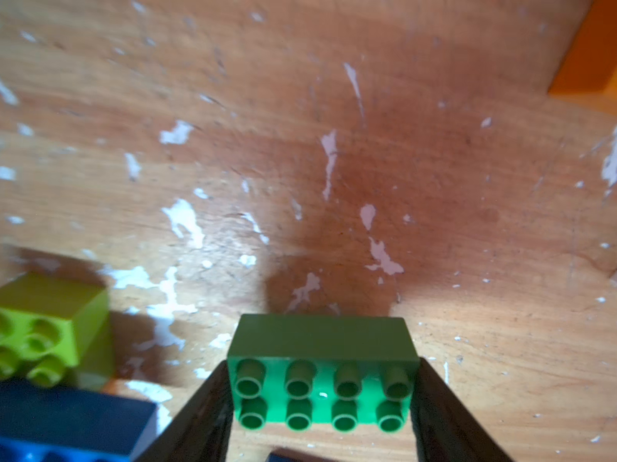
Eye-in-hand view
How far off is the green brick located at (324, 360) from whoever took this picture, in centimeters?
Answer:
~8.1 cm
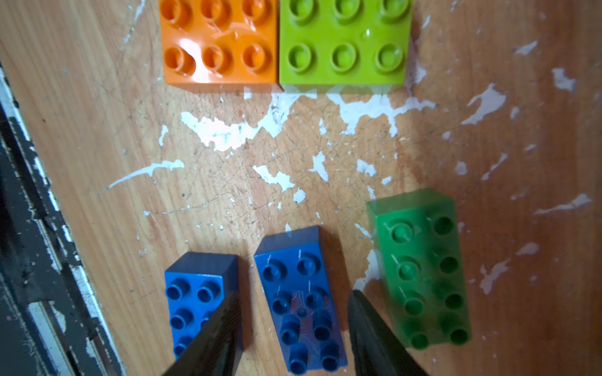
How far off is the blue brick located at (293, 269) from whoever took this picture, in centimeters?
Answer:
~9.8 cm
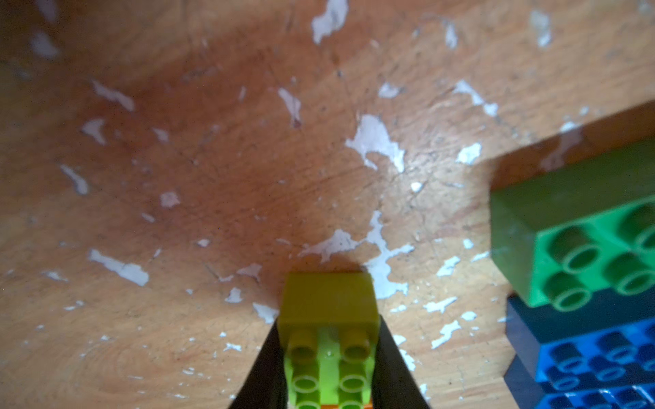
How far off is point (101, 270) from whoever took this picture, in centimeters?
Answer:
~7.9 cm
